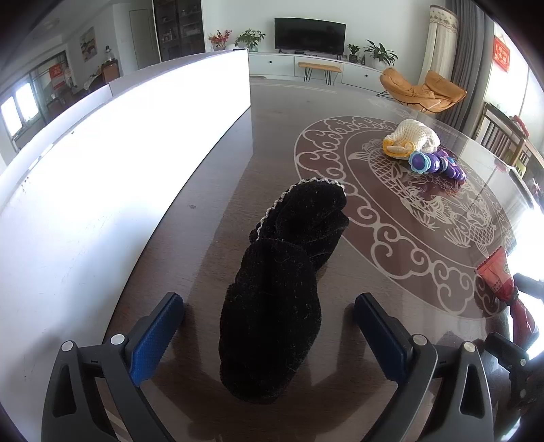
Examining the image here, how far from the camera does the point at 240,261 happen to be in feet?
0.431

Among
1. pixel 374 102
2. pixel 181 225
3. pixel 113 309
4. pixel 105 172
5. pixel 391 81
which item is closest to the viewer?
pixel 105 172

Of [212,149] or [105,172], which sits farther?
[212,149]

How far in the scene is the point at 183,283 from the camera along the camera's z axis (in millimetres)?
122

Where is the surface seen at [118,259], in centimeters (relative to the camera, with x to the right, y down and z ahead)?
(-9.5, 1.5, 10.9)

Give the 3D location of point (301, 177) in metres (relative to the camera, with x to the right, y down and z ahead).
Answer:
(0.031, -0.051, 0.178)

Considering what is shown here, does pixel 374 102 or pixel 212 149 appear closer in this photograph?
pixel 212 149

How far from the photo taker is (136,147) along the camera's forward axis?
10.4cm

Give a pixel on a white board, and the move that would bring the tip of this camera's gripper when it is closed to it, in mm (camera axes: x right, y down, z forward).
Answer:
(102, 177), offset (-88, -66, -46)

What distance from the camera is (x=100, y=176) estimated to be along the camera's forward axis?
0.272 ft

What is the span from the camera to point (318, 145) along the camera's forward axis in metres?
0.213

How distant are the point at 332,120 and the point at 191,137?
0.204 metres

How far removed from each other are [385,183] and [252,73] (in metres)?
2.870

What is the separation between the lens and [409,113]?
1.118ft

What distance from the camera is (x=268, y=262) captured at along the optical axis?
74 mm

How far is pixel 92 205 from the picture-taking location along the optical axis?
82 millimetres

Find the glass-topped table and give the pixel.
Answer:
(265, 112)

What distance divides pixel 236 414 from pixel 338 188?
128 millimetres

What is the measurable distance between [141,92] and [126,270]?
0.117 meters
